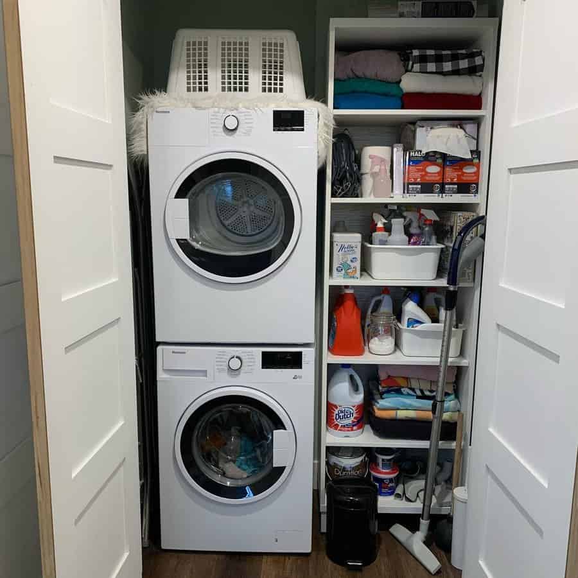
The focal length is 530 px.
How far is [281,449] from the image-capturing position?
202cm

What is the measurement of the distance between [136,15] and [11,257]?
1438 millimetres

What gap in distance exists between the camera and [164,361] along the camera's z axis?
2.00 meters

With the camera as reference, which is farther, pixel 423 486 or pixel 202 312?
pixel 423 486

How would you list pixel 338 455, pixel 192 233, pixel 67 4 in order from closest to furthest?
pixel 67 4 < pixel 192 233 < pixel 338 455

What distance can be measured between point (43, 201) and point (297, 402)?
127 centimetres

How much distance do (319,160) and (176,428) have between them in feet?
3.72

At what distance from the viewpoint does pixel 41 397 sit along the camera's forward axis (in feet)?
3.35

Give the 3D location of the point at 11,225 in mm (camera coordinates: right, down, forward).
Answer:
(-679, -155, 1297)

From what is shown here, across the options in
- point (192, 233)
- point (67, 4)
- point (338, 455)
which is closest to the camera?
point (67, 4)

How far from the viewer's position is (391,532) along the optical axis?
2252mm

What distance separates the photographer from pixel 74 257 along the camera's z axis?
1170 millimetres

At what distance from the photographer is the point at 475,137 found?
2086 mm

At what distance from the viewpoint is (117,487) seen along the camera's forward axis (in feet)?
4.79

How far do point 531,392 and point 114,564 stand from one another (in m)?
1.18

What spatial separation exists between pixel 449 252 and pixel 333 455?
993mm

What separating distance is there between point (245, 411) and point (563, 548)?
1284 millimetres

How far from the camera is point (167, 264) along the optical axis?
1.94 meters

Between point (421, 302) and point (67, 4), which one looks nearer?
point (67, 4)

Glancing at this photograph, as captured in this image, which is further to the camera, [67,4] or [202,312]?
[202,312]

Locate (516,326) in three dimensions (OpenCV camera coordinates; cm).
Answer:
(55, 9, 129)

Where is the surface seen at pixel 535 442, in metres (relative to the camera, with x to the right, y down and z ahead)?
(0.55, 0.35, 1.19)

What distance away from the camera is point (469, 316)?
85.3 inches
